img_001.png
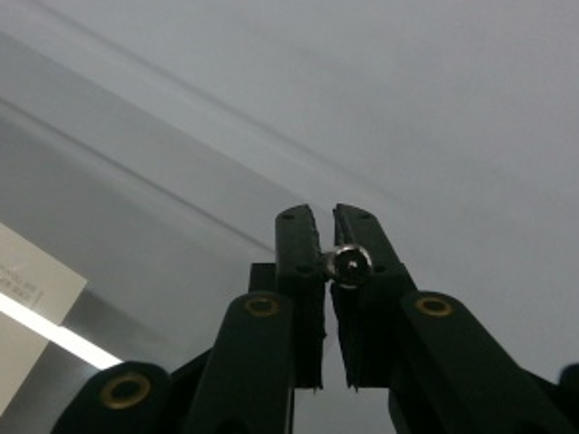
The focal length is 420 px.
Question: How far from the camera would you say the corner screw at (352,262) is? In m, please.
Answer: 0.081 metres.

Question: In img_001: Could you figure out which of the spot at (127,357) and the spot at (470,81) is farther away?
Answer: The spot at (470,81).

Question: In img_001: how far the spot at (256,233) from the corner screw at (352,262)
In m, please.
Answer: 0.095 metres.

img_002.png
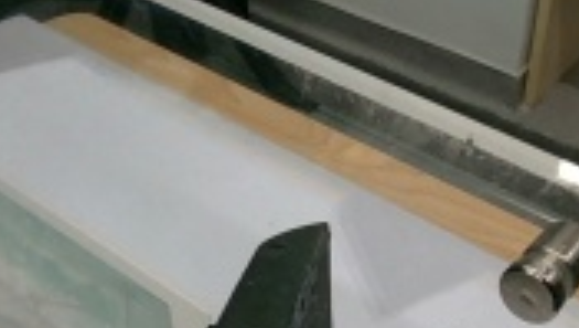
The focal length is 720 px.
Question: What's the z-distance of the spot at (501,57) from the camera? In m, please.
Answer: 1.485 metres.

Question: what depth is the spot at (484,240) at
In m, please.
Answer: 0.082 metres.

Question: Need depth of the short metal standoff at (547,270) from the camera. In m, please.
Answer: 0.073 metres.

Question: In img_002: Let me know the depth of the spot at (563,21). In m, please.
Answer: 1.452 metres.

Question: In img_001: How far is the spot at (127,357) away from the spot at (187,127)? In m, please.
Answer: 0.099 metres.

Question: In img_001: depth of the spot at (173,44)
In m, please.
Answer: 0.198 metres.

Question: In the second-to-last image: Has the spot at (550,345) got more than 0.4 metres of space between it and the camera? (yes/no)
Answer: No.

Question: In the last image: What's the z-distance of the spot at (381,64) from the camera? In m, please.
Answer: 1.660 metres.

